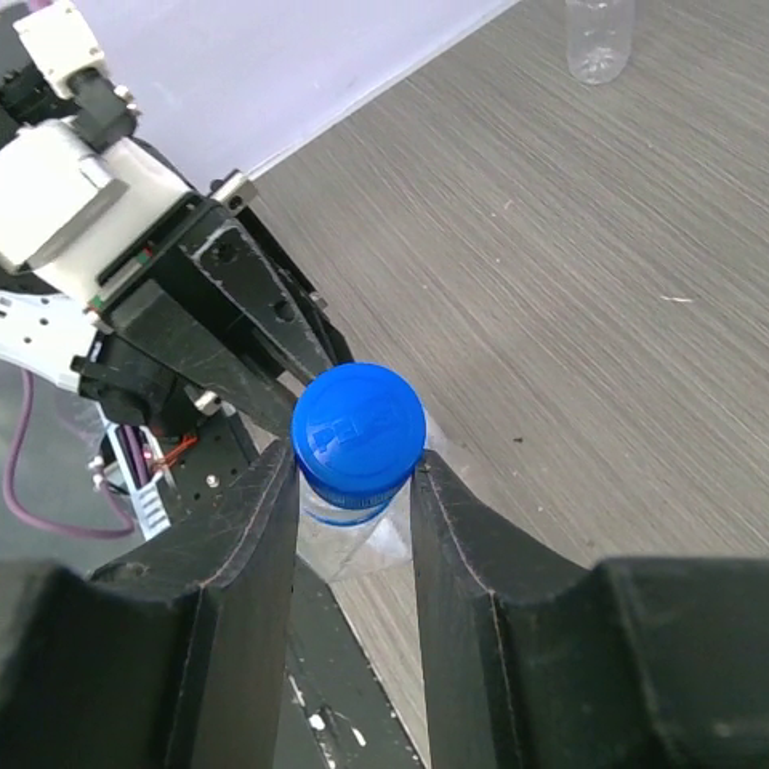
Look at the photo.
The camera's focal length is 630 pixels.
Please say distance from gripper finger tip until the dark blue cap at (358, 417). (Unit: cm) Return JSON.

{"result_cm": 2.0}

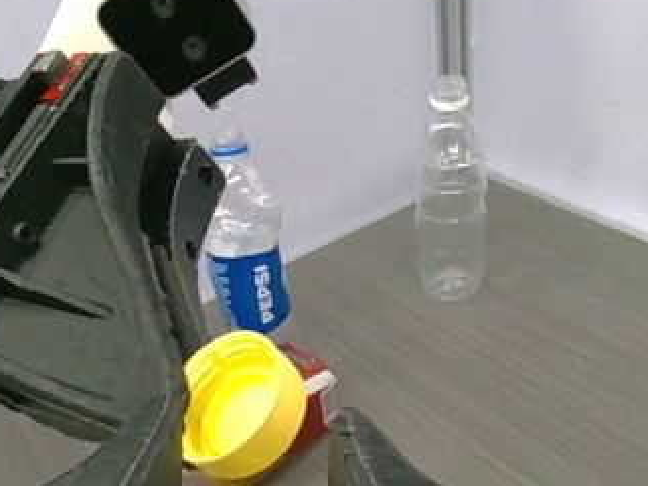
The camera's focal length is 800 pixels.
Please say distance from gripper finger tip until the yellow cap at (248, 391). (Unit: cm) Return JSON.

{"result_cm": 1.8}

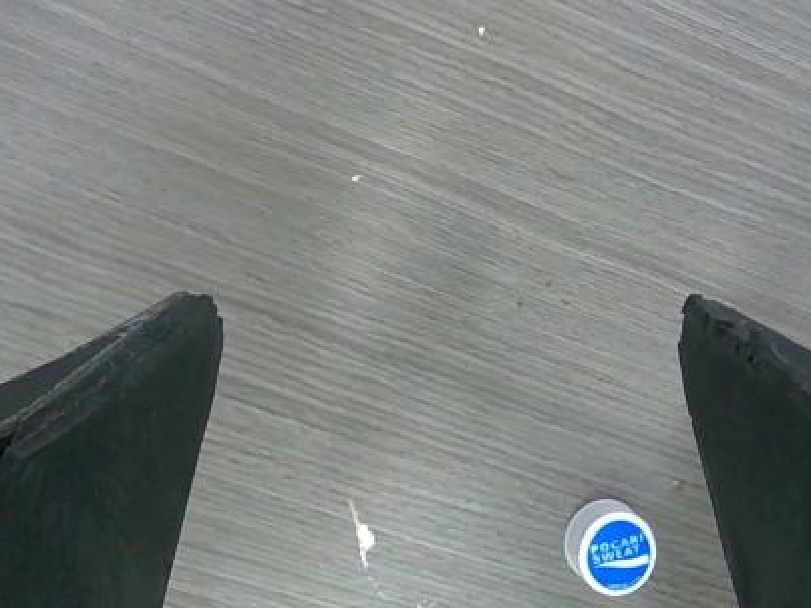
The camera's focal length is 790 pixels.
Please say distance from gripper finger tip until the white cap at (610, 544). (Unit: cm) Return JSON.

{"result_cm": 16.7}

